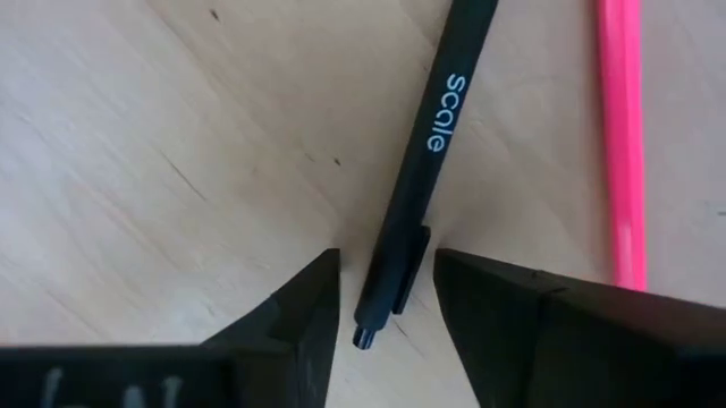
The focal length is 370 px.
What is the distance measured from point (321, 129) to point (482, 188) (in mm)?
44

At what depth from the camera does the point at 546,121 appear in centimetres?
8.7

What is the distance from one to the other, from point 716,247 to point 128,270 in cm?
16.6

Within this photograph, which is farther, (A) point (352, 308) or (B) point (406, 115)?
(A) point (352, 308)

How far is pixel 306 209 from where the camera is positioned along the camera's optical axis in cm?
9.9

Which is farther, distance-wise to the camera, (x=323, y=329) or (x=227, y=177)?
(x=227, y=177)

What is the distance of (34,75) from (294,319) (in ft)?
0.305

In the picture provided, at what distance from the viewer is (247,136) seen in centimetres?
9.3

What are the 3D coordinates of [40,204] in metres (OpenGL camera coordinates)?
(-0.093, -0.001, -0.103)

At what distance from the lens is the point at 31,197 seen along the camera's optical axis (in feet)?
0.337

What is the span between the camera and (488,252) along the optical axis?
0.100 metres

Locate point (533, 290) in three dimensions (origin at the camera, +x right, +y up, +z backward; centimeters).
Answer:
(3.1, -1.6, -6.6)

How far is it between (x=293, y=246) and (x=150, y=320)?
0.183ft

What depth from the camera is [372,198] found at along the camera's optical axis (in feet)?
0.317

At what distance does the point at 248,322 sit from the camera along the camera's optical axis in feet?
0.199

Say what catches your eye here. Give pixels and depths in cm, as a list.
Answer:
- black pen (425, 170): 9.0 cm
- pink pencil (623, 135): 8.6 cm

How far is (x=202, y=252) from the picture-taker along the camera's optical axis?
4.15 inches
